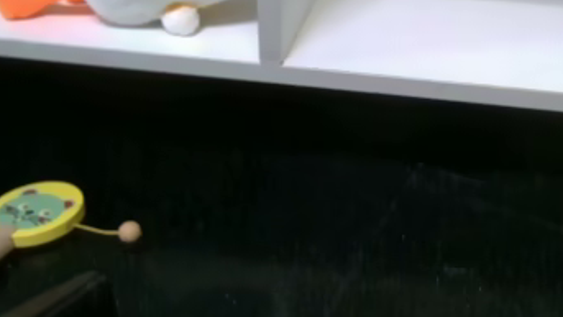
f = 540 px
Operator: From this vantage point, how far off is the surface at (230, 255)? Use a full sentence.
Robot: The distance from the camera to the surface at (230, 255) is 32.1 centimeters.
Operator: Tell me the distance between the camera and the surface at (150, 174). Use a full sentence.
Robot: The depth of the surface at (150, 174) is 38.3 centimeters.
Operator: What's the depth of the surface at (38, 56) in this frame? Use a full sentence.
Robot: The surface at (38, 56) appears at a camera distance of 34.9 centimeters.
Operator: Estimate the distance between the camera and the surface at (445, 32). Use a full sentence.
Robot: The picture puts the surface at (445, 32) at a depth of 34.9 centimeters.
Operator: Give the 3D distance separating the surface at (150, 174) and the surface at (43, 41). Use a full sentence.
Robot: Measured point to point, the surface at (150, 174) and the surface at (43, 41) are 10.5 centimeters apart.
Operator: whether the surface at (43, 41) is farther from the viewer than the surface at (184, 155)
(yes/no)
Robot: no
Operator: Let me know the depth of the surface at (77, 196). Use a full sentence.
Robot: The camera is separated from the surface at (77, 196) by 34.9 centimeters.
